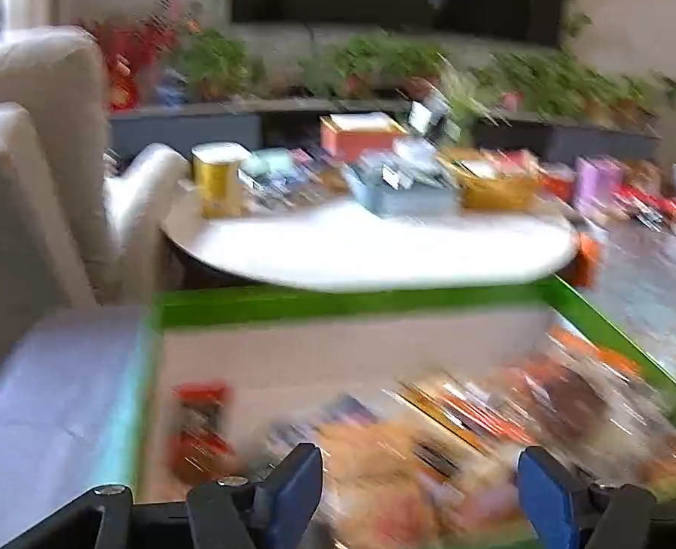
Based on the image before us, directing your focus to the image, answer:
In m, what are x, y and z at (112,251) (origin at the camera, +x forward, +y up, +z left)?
(0.711, 0.035, 0.303)

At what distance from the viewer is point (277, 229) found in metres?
0.92

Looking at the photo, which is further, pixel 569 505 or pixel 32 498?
pixel 32 498

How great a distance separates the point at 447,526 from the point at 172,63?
244.0 cm

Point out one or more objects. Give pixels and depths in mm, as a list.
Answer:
- snacks (492, 424): 264 mm

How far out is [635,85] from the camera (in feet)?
8.42

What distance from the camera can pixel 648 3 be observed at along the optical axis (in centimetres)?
244.3

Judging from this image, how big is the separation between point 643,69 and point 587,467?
3080 millimetres

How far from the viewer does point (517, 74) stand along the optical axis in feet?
8.19

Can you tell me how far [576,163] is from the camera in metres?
2.59

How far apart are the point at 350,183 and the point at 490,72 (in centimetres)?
181.2

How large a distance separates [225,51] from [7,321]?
1935 millimetres

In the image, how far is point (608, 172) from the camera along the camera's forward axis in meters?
2.36

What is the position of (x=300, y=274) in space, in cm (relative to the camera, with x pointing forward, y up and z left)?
(76.2, 0.1, 5.1)

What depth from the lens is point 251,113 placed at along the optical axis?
90.21 inches

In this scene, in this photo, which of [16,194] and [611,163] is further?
[611,163]

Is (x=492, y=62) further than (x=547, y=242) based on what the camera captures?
Yes

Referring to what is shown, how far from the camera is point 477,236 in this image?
2.971 ft
